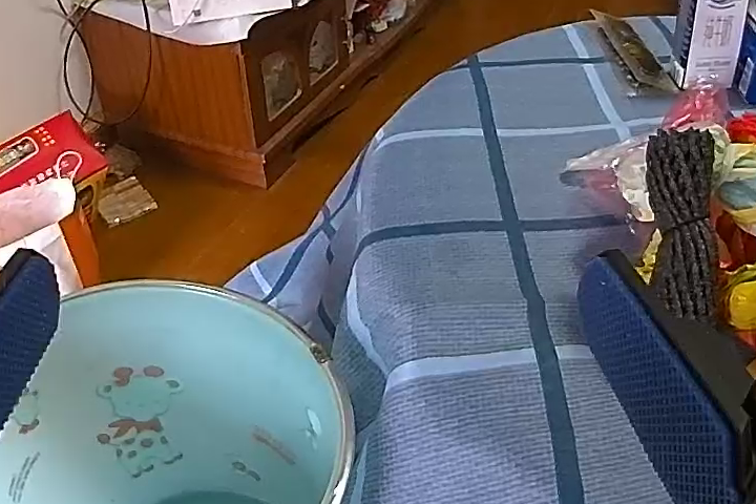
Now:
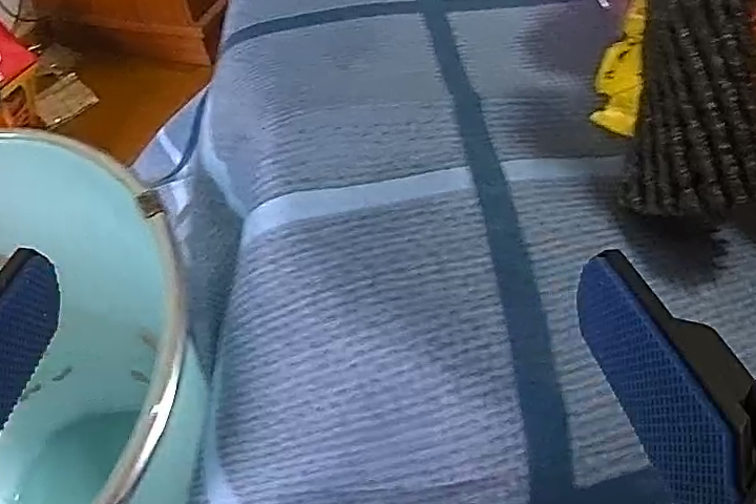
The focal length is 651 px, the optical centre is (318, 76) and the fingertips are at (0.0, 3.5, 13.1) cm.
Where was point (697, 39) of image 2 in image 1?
[680, 290]
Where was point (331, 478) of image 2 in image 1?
out of view
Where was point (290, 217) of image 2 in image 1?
[422, 373]
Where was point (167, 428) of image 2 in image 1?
out of view
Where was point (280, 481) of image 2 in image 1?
out of view
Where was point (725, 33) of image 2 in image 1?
[697, 288]
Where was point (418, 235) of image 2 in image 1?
[502, 389]
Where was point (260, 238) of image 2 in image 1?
[401, 385]
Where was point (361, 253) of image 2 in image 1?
[468, 398]
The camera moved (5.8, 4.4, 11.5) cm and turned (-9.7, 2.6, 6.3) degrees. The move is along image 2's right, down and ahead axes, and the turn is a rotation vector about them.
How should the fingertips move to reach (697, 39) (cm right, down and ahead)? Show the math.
Match in image 1: (680, 290)
Lens distortion: too large to triangulate
Depth ≈ 15.4 cm
Right of the camera ≈ 10.3 cm
Down from the camera ≈ -1.0 cm
From the fingertips = (right, down, depth) − fingertips = (10.3, -1.0, 15.4) − (0.0, 3.5, 13.1) = (10.3, -4.5, 2.3) cm
Between the fingers? no
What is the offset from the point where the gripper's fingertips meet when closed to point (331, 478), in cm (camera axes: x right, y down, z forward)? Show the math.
Match in image 1: out of view, so can't triangulate
Depth ≈ 14.2 cm
Right of the camera ≈ 0.3 cm
Down from the camera ≈ 10.2 cm
From the fingertips = (right, down, depth) − fingertips = (0.3, 10.2, 14.2) − (0.0, 3.5, 13.1) = (0.3, 6.7, 1.1) cm
Between the fingers? no
